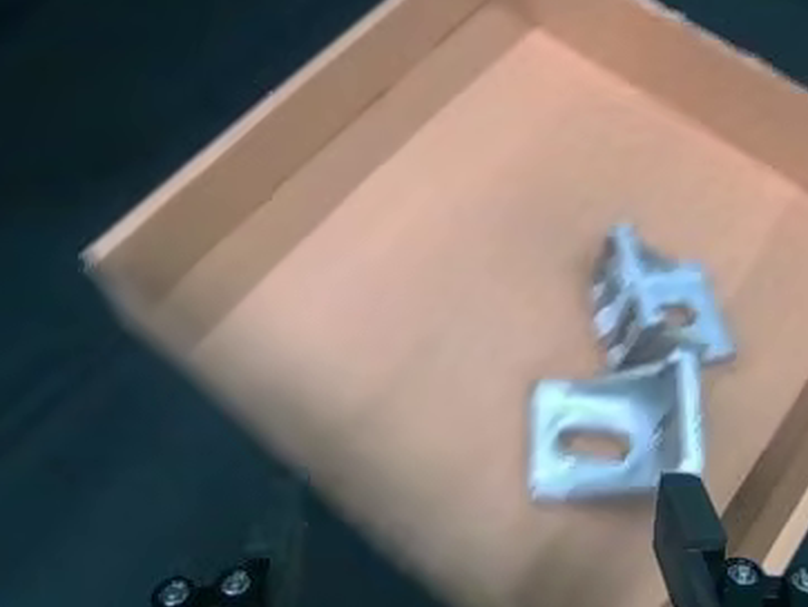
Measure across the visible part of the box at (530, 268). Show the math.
Real size ~ 20.4 cm
Edge pixels: (357, 524), (694, 27)
Size in the image = sqrt((694 - 357)**2 + (524 - 27)**2) = 600 px
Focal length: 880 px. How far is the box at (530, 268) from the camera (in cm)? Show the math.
Depth = focal length * real size / size in the image = 880 * 20.4 / 600 = 29.9 cm
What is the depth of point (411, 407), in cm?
27.4
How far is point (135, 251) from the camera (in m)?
0.268
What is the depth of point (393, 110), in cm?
33.7
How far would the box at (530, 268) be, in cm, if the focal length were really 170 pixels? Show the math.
Depth = focal length * real size / size in the image = 170 * 20.4 / 600 = 5.8 cm
